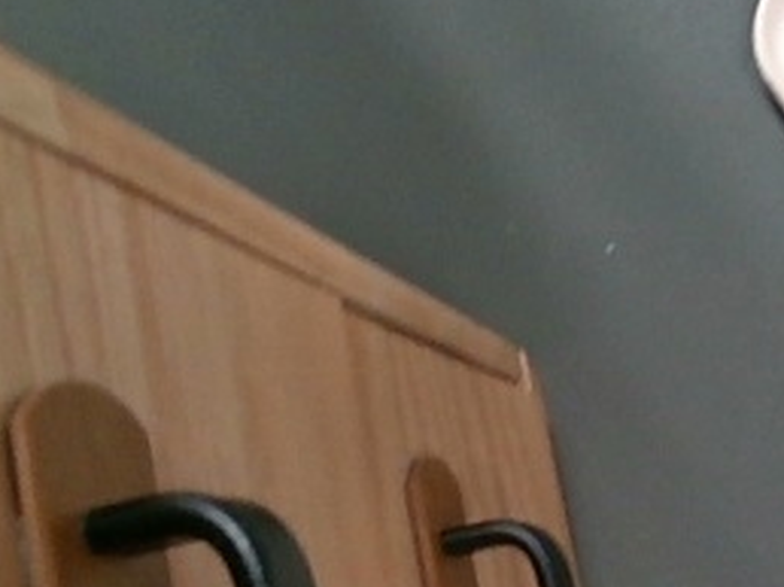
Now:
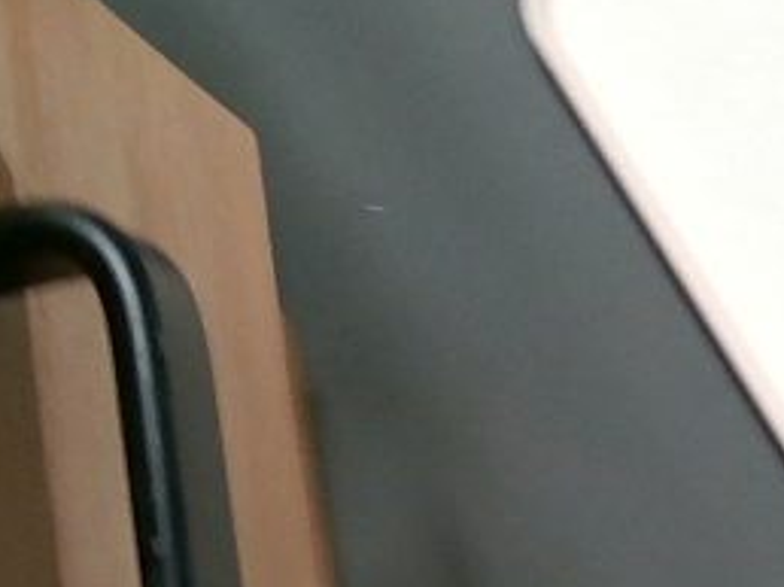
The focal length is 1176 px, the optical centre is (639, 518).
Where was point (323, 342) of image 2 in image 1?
[563, 376]
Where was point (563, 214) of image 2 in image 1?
out of view
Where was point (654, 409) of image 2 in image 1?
out of view
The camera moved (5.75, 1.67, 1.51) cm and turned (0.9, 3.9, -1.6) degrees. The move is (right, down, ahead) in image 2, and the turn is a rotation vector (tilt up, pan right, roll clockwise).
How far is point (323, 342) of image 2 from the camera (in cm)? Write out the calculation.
Match in image 1: (563, 376)
Lens distortion: small
With the camera's turn undone = (563, 376) rotated by (-0.9, -3.9, 1.6) degrees = (486, 391)
Parallax in x = 486 − 323 = 163 px
Pixels from centre = 486 − 639 = -153 px
Depth = (focal length × move right − pixels from centre × move ahead) ÷ parallax = (1176 × 5.75 − (-153) × 1.51) ÷ 163 = (6762 − (-231.03)) ÷ 163 = 6993.03 ÷ 163 = 42.9 cm
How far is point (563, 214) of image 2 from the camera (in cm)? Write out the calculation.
Match in image 1: out of view, so can't triangulate
Depth ≈ 41.2 cm
